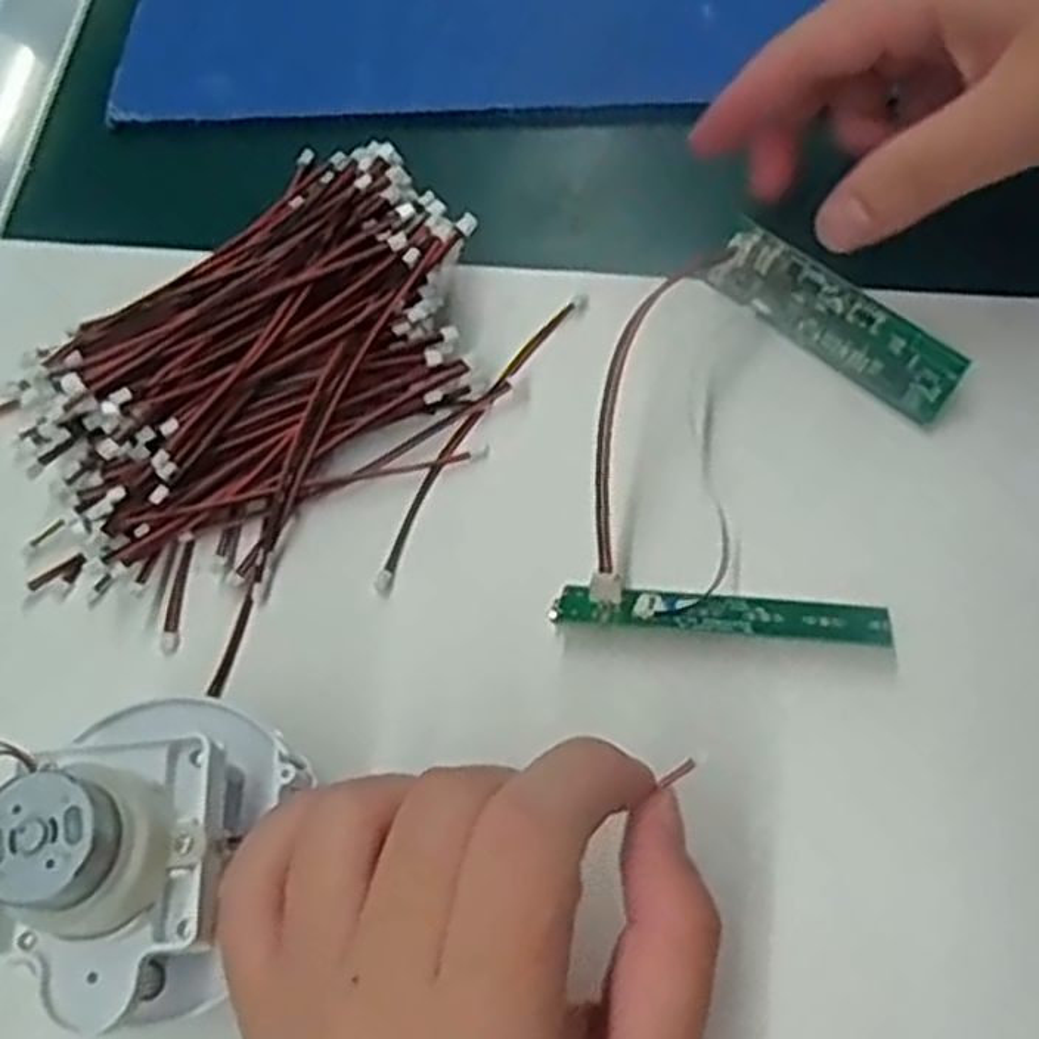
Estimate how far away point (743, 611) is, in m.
0.277
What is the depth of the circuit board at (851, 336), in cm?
30.1
